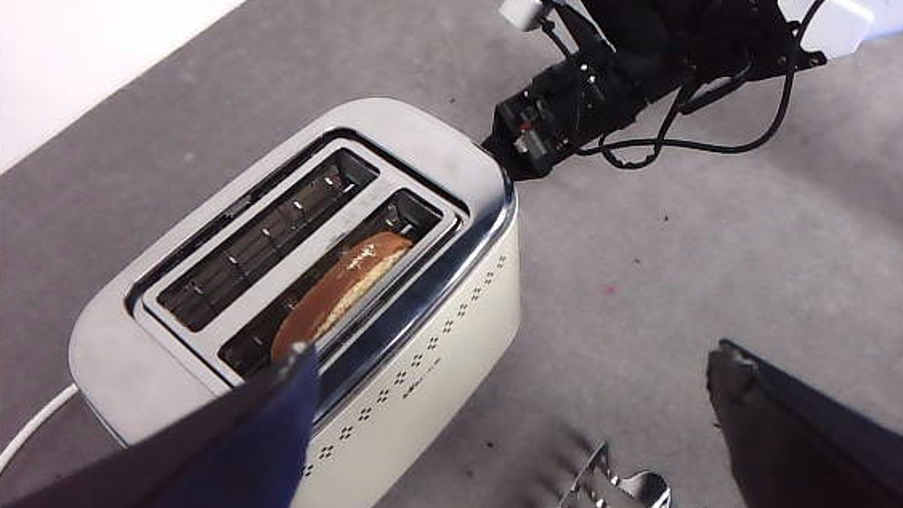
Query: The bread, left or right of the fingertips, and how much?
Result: 9.3 centimeters left
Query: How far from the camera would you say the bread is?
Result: 39.5 centimeters
